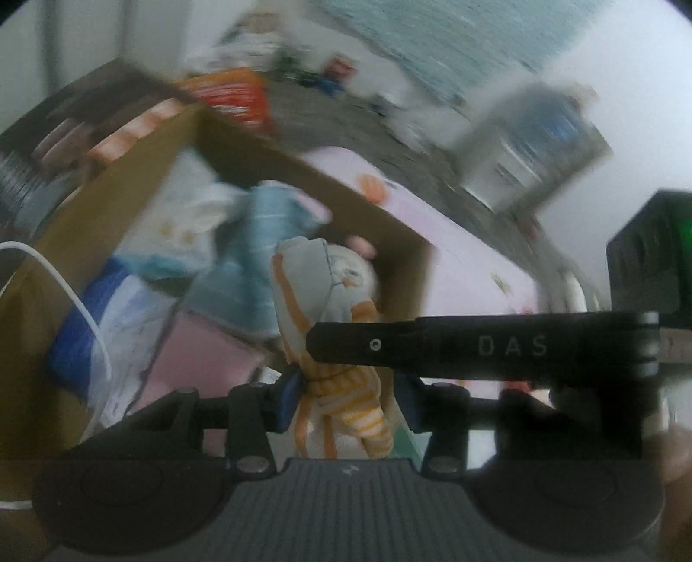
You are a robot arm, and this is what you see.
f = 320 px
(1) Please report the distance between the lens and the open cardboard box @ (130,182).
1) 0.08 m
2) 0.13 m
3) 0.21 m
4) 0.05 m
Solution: 3
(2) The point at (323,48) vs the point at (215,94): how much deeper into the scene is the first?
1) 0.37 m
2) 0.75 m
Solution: 1
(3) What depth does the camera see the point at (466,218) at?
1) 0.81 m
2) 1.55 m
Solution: 2
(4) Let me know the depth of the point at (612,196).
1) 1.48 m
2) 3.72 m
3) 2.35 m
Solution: 1
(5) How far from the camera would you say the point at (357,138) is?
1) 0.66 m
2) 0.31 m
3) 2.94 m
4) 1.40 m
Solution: 4
